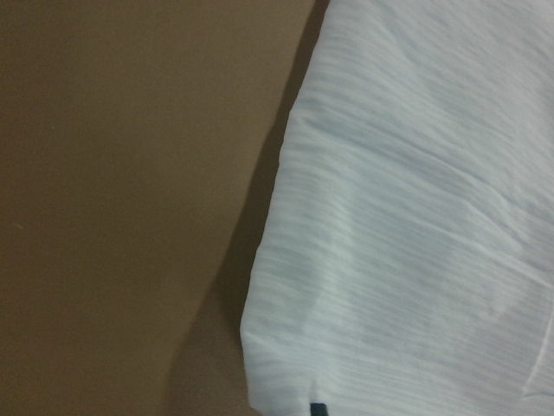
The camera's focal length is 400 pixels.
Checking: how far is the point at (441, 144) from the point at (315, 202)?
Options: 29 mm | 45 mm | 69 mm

69 mm

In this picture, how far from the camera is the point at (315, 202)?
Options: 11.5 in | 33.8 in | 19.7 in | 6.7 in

6.7 in

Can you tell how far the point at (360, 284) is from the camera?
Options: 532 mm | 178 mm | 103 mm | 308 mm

178 mm

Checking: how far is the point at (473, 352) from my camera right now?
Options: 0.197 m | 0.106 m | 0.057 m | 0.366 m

0.197 m

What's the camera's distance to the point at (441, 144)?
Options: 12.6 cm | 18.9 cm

18.9 cm

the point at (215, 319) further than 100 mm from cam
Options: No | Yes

Yes

